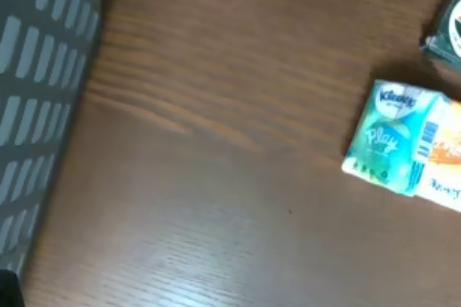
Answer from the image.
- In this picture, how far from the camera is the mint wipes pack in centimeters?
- Roughly 34.0 cm
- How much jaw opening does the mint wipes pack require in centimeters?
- Roughly 5.3 cm
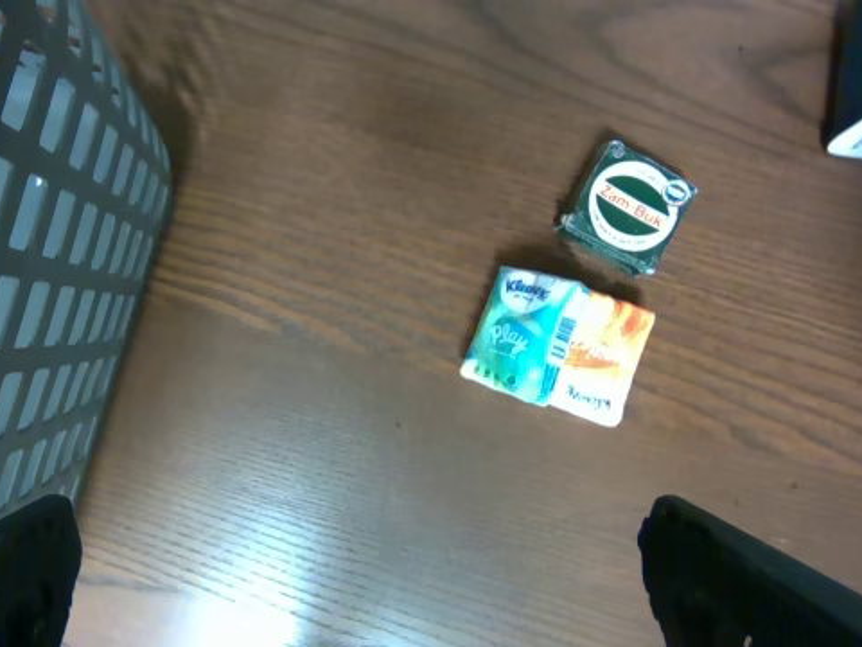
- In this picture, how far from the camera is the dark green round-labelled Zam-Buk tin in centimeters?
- Roughly 36.0 cm
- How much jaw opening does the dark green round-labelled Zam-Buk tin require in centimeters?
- Roughly 6.4 cm
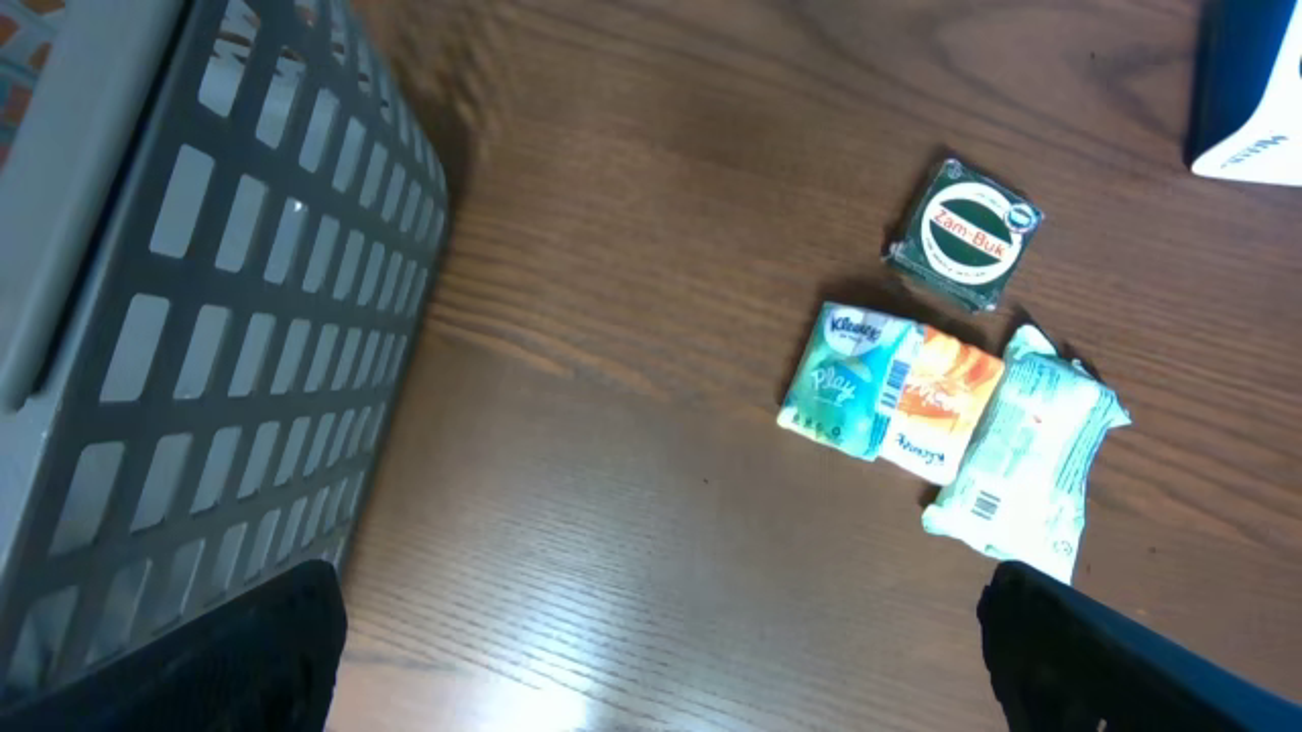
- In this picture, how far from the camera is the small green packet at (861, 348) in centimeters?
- Roughly 34.2 cm
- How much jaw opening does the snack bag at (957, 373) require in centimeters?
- Roughly 4.3 cm
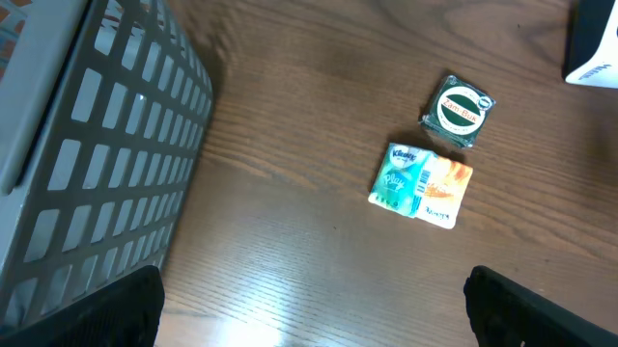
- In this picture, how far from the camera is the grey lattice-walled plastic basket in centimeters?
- Roughly 16.9 cm
